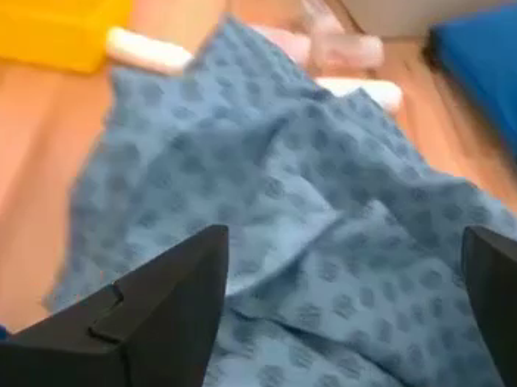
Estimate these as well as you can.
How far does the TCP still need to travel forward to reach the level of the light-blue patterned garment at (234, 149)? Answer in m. approx. 0.116 m
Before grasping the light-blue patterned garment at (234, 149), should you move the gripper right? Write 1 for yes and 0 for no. 0
